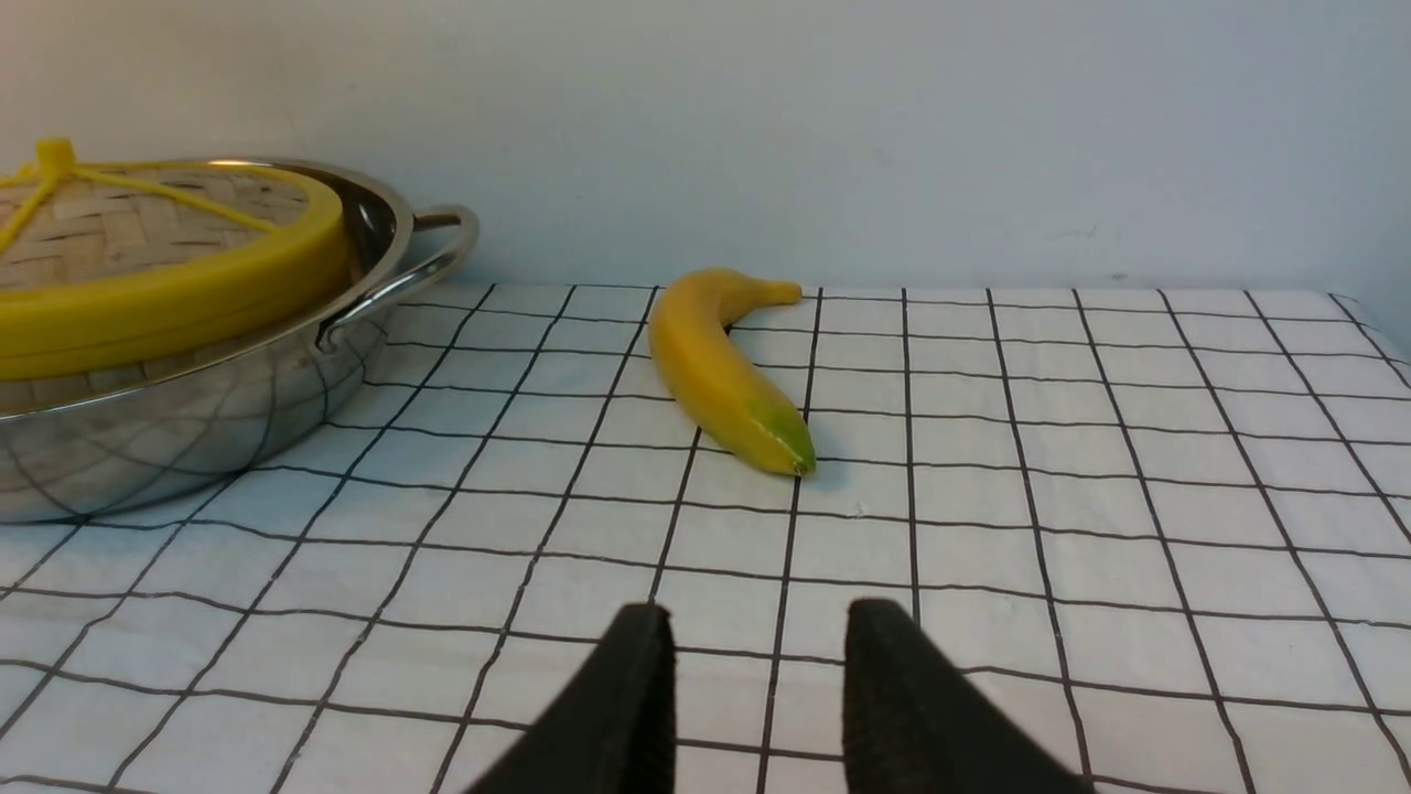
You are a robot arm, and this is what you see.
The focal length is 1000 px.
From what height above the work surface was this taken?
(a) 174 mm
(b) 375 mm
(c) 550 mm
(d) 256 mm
(d) 256 mm
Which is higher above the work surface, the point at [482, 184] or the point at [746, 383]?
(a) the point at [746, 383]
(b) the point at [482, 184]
(b) the point at [482, 184]
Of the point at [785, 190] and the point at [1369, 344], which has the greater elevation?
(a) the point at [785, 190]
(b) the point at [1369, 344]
(a) the point at [785, 190]
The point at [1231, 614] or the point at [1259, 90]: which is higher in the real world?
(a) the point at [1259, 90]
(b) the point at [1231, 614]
(a) the point at [1259, 90]
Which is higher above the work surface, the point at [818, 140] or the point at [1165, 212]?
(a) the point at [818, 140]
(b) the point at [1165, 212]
(a) the point at [818, 140]
